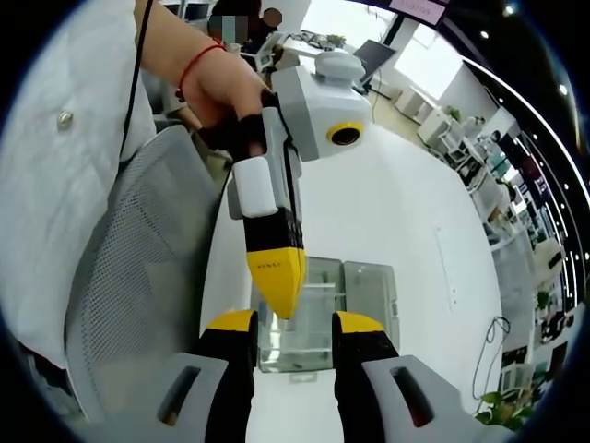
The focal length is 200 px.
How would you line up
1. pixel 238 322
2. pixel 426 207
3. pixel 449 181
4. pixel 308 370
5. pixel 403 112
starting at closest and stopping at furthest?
pixel 238 322, pixel 308 370, pixel 426 207, pixel 449 181, pixel 403 112

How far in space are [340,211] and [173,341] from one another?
0.370 m

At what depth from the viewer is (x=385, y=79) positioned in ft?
10.983

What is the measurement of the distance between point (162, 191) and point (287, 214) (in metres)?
0.191

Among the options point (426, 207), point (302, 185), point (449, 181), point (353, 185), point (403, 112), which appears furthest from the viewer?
point (403, 112)

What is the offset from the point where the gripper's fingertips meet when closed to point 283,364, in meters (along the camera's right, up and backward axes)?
(-0.020, -0.121, -0.087)

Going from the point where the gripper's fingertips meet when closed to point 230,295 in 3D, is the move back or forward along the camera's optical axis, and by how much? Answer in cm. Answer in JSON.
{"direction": "forward", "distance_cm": 12.9}

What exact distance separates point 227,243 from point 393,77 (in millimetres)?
5243

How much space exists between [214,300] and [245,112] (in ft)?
0.783

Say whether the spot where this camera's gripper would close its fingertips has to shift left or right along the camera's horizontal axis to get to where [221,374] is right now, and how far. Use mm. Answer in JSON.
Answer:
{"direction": "left", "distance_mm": 29}

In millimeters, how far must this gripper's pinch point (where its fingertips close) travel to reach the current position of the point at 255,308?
155

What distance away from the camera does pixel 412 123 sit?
345.0cm

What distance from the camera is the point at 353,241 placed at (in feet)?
1.195

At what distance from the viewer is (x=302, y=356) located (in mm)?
234

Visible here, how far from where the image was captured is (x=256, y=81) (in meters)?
0.110

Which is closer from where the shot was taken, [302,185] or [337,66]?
[337,66]

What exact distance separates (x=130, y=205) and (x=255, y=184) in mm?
171

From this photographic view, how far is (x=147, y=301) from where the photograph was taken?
171 millimetres

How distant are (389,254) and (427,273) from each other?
0.134m

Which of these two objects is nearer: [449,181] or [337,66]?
[337,66]

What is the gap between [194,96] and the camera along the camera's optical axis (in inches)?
4.77

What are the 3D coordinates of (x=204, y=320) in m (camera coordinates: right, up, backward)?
(-0.126, -0.130, -0.225)

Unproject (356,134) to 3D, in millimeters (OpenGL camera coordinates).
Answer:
(46, 69, -131)

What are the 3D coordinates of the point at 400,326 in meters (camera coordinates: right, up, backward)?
(0.203, -0.194, -0.303)

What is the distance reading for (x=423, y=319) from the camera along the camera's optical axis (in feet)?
1.057

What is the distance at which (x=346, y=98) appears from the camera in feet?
0.344

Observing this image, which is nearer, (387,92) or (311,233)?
(311,233)
